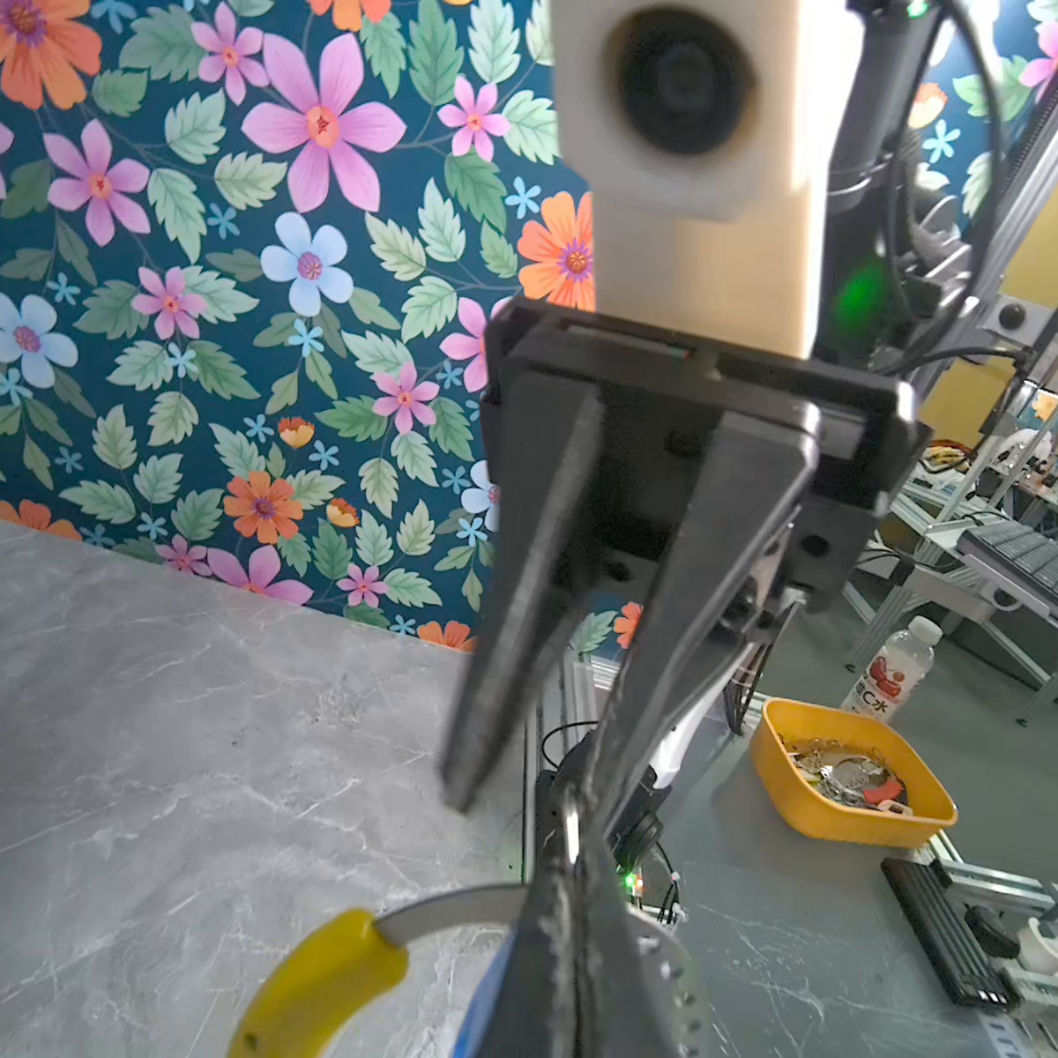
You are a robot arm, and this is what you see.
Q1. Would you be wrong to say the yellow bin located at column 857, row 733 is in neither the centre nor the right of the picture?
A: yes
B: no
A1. A

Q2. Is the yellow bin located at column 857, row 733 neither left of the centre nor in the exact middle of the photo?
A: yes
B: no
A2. A

